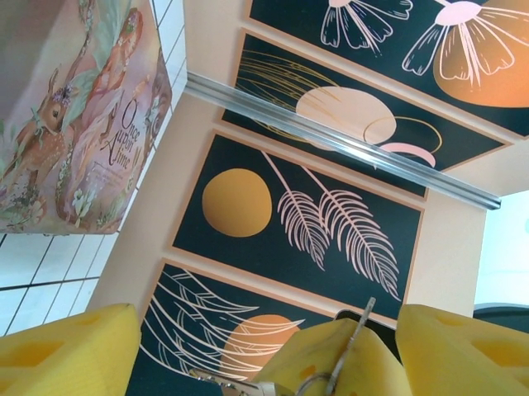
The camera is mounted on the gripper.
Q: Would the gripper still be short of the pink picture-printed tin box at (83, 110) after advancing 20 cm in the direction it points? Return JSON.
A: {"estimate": false}
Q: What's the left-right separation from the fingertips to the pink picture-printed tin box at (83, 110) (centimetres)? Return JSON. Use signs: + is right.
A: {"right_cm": -11.3}
